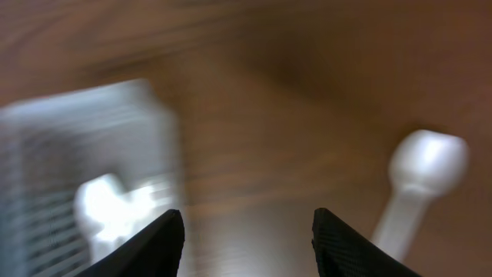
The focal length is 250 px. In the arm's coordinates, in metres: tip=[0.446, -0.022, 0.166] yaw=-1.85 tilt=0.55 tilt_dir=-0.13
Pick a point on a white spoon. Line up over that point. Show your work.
White spoon: at (427, 165)
Spot straight below the gripper: (259, 188)
Gap right in the image ≈ 0.173 m
Gap up in the image ≈ 0.025 m
Image right, in the arm's axes = (cos(yaw), sin(yaw)) = (cos(-1.85), sin(-1.85)) = (-0.276, -0.961)
Image up, in the arm's axes = (-sin(yaw), cos(yaw)) = (0.961, -0.276)
Move = gap right * image right + gap up * image up = 0.173 * (-0.276, -0.961) + 0.025 * (0.961, -0.276) = (-0.024, -0.173) m
Target = tip + move = (0.446, -0.022) + (-0.024, -0.173) = (0.422, -0.195) m
Distance to move = sqrt((-0.024)^2 + (-0.173)^2) = 0.175 m
Lined up before moving (within 0.02 m)? 0.175 >= 0.02, so no
